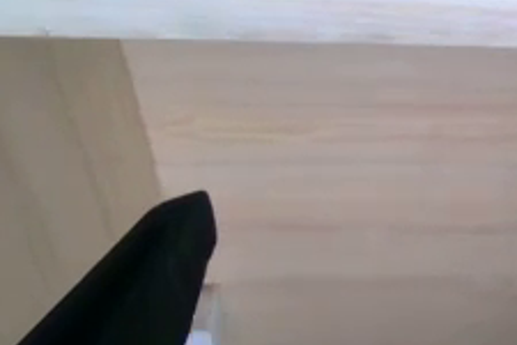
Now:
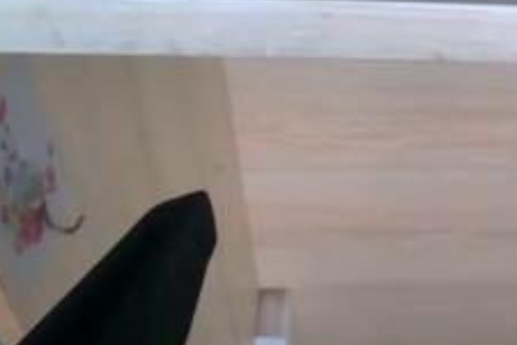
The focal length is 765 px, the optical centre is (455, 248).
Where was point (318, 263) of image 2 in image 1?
[241, 257]
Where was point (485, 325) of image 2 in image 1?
[419, 321]
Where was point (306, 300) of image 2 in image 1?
[233, 295]
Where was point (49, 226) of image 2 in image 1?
out of view
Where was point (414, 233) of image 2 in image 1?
[335, 227]
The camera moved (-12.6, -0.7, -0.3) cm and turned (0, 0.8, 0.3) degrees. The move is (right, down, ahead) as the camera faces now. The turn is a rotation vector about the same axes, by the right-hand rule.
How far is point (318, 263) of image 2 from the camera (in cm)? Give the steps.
Same point in image 1: (241, 257)
Lens distortion: small
Corrected for the turn = (241, 257) rotated by (0, -0.8, -0.3) degrees = (229, 258)
Disparity in x = 229 - 318 = -89 px
Pixels from centre = 229 - 455 = -226 px
Depth = (focal length * move right - pixels from centre * move ahead) / disparity = (765 * (-12.6) - (-226) * (-0.3)) / (-89) = (-9639 - 67.8) / (-89) = -9706.8 / (-89) = 109.1 cm
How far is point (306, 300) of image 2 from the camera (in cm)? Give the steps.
Same point in image 1: (233, 295)
Lens distortion: small
Corrected for the turn = (233, 295) rotated by (0, -0.8, -0.3) degrees = (222, 296)
Disparity in x = 222 - 306 = -84 px
Pixels from centre = 222 - 455 = -233 px
Depth = (focal length * move right - pixels from centre * move ahead) / disparity = (765 * (-12.6) - (-233) * (-0.3)) / (-84) = (-9639 - 69.9) / (-84) = -9708.9 / (-84) = 115.6 cm
